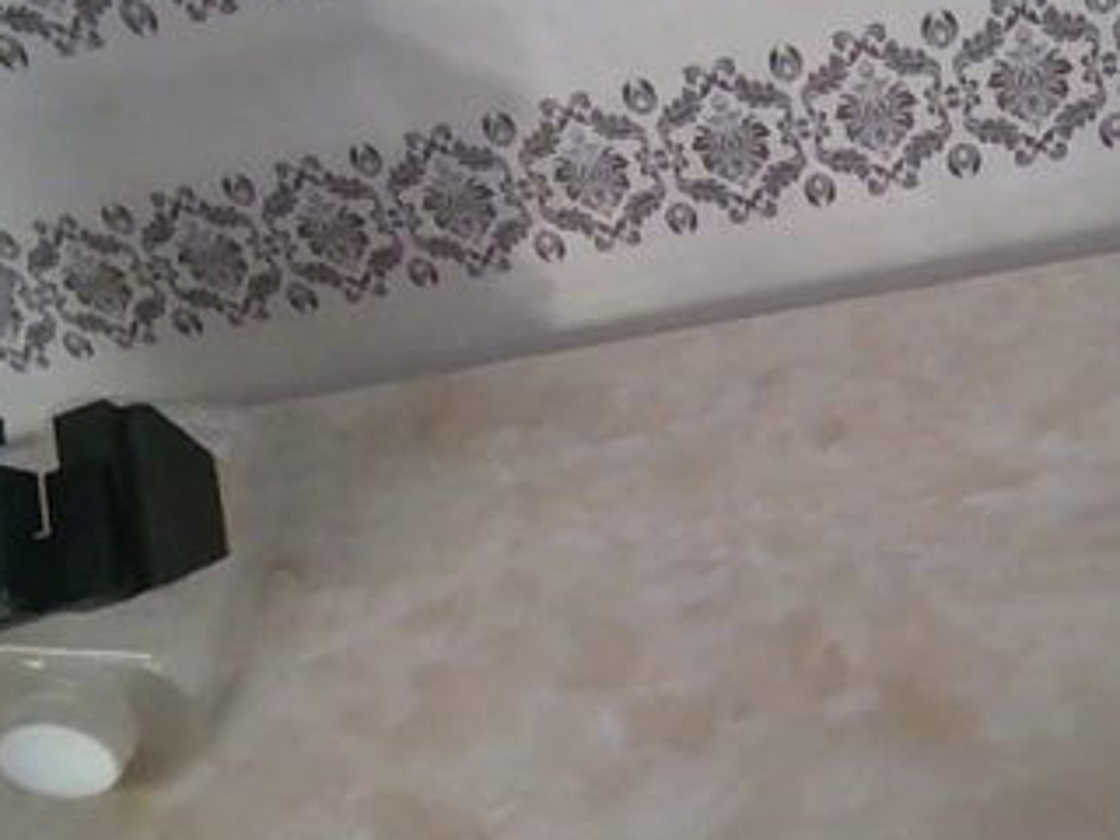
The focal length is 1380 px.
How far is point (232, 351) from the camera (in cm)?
63.9
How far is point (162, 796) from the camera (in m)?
0.479
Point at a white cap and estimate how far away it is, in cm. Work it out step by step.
Position in the image: (71, 743)
Endpoints: (1, 743), (134, 743)
Size in the image = 134 − 1 = 133 px
True size ≈ 4.1 cm
Distance = focal length × true size ÷ size in the image = 1380 × 4.1 ÷ 133 = 42.5 cm
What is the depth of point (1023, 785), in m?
0.390
